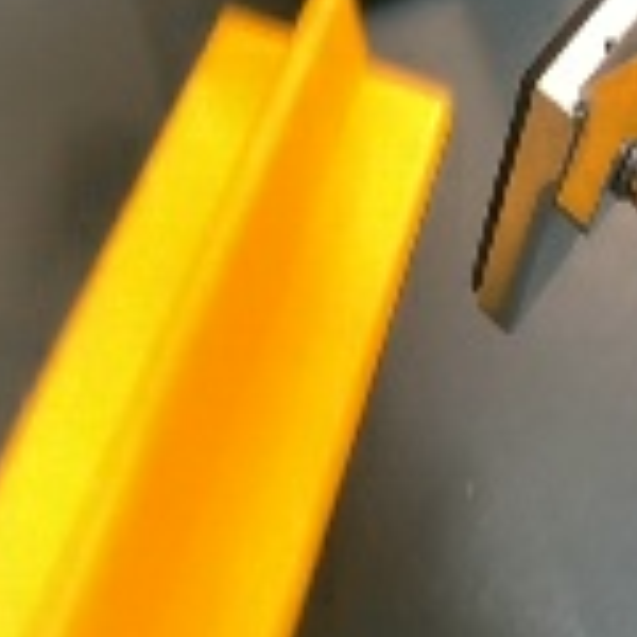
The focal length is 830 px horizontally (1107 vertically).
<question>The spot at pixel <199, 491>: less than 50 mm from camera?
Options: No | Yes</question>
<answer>No</answer>
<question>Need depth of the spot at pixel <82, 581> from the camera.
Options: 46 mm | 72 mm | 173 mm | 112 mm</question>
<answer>112 mm</answer>
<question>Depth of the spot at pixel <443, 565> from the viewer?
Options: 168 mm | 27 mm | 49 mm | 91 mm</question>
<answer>168 mm</answer>
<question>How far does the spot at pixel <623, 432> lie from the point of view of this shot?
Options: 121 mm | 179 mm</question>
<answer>179 mm</answer>
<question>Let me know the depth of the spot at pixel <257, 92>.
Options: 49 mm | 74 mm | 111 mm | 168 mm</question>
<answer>168 mm</answer>
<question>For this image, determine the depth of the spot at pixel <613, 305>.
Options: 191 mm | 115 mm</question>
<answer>191 mm</answer>
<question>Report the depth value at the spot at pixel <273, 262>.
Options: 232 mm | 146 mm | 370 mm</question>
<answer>146 mm</answer>
